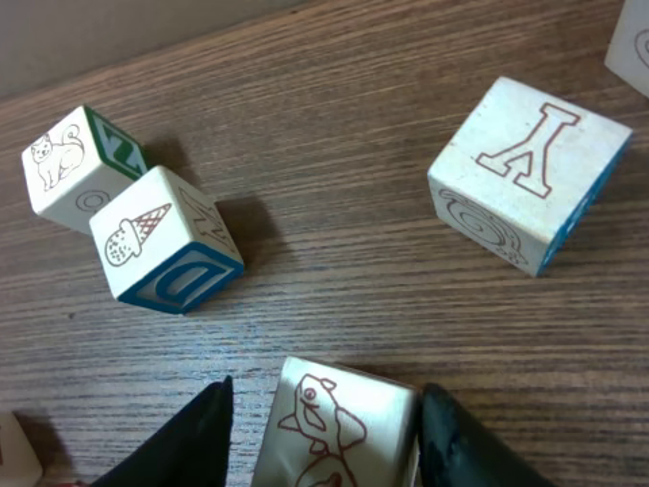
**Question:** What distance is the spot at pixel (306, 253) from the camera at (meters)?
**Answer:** 0.136 m, roughly.

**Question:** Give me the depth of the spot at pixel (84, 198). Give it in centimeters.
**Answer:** Maybe 14.4 cm.

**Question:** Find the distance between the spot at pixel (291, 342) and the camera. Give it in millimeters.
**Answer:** The camera is 129 mm from the spot at pixel (291, 342).

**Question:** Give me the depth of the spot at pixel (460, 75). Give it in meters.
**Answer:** Looks like 0.135 m.

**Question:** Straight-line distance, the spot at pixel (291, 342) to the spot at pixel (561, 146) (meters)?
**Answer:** I'd say 0.086 m.

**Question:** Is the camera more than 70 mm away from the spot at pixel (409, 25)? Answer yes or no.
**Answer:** yes

